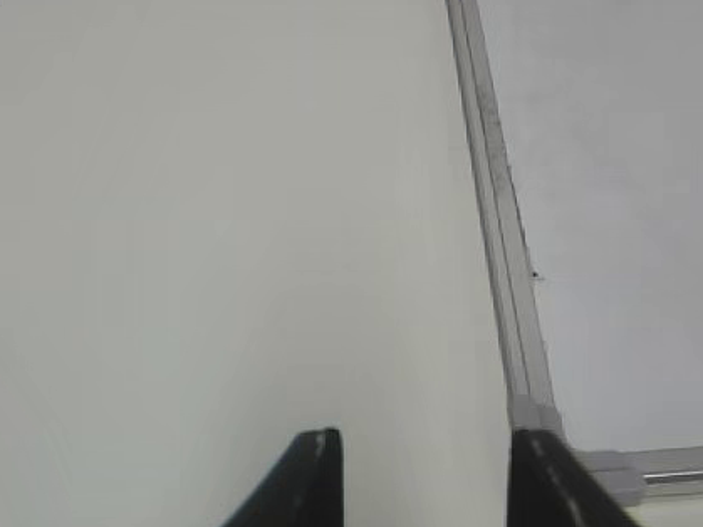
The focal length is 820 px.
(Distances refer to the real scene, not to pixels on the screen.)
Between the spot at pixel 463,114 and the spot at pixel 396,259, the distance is 11.4 cm.
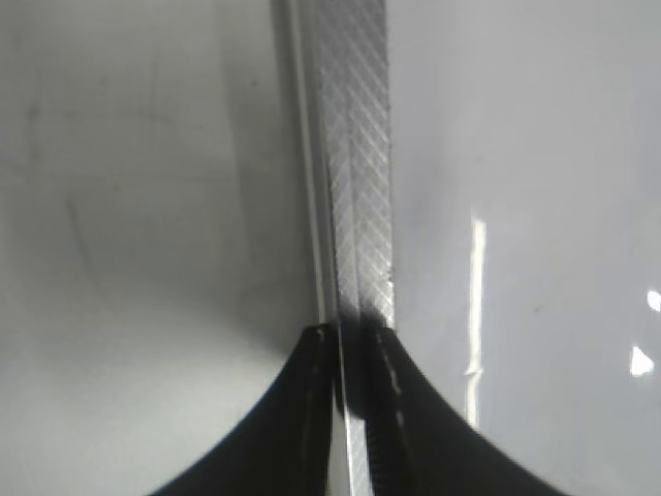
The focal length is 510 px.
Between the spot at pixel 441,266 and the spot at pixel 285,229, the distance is 4.1 cm.
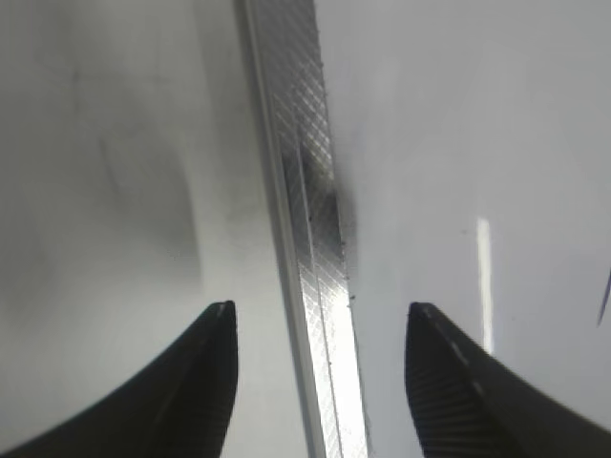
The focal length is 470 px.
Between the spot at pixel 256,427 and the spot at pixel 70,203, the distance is 9.4 cm.
